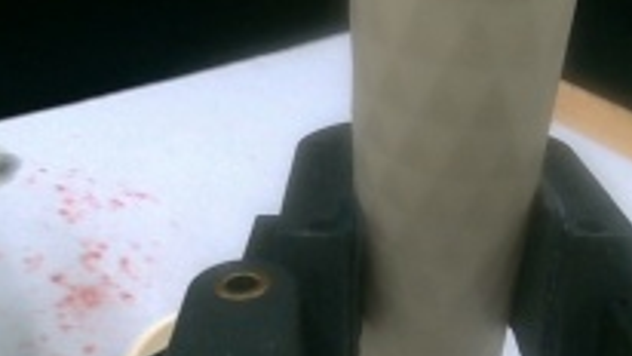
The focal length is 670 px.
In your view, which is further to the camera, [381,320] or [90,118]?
[90,118]

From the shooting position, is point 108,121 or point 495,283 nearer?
point 495,283

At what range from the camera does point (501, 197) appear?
0.08m

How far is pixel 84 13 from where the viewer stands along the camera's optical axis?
1056 millimetres

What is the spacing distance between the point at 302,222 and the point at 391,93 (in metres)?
0.02

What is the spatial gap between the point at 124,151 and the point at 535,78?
37.5 centimetres

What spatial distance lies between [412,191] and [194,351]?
0.100 ft

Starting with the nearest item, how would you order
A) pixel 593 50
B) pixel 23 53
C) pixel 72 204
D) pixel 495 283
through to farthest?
1. pixel 495 283
2. pixel 72 204
3. pixel 23 53
4. pixel 593 50

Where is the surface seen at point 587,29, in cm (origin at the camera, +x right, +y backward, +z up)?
(60.8, -143.8, 33.4)

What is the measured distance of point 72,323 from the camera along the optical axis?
302 millimetres

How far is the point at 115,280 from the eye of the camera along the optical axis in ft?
1.06

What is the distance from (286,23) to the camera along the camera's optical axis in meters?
1.34

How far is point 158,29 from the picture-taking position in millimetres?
1157

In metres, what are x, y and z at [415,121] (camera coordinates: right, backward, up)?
(0.011, -0.073, 0.006)

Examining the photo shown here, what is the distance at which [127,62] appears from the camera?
114.7 centimetres

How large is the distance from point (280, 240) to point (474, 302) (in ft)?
0.09

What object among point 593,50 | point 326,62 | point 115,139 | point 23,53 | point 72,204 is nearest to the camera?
point 72,204

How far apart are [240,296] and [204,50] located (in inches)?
47.78

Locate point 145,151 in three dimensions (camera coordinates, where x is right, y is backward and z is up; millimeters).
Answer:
(-103, -419, 16)

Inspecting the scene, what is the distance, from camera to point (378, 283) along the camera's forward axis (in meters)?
0.09

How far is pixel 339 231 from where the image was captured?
0.254 ft

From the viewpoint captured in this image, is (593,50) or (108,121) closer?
(108,121)
